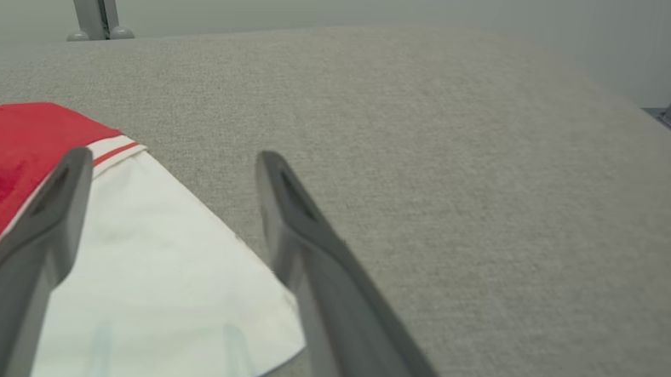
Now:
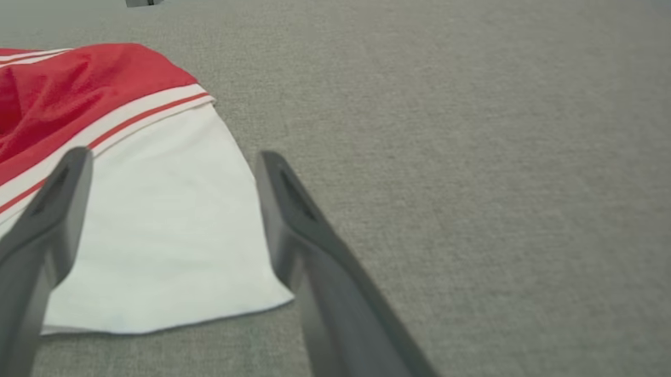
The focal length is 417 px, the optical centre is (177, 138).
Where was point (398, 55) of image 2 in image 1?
[326, 129]
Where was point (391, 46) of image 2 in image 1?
[320, 116]
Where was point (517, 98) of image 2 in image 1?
[440, 190]
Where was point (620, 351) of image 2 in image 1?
out of view
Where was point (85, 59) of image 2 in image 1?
out of view
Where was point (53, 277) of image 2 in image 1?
on the gripper
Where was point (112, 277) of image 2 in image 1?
out of view
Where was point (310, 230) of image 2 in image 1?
on the gripper
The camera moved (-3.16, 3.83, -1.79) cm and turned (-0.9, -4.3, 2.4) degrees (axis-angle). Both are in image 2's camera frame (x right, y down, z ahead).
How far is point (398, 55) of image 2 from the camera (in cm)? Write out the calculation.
Same point in image 1: (326, 129)
Lens distortion: small
Corrected for the turn = (326, 129) rotated by (0.9, 4.3, -2.4) degrees = (362, 115)
Parallax in y = 115 - 55 = 60 px
Pixels from centre = 115 - 138 = -23 px
Depth = (focal length × move down - pixels from centre × move ahead) / parallax = (417 × 3.83 - (-23) × (-1.79)) / 60 = (1597.11 - 41.17) / 60 = 1555.94 / 60 = 25.9 cm
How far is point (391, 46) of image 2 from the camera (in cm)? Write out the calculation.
Same point in image 1: (320, 116)
Lens distortion: small
Corrected for the turn = (320, 116) rotated by (0.9, 4.3, -2.4) degrees = (355, 102)
Parallax in y = 102 - 46 = 56 px
Pixels from centre = 102 - 138 = -36 px
Depth = (focal length × move down - pixels from centre × move ahead) / parallax = (417 × 3.83 - (-36) × (-1.79)) / 56 = (1597.11 - 64.44) / 56 = 1532.67 / 56 = 27.4 cm
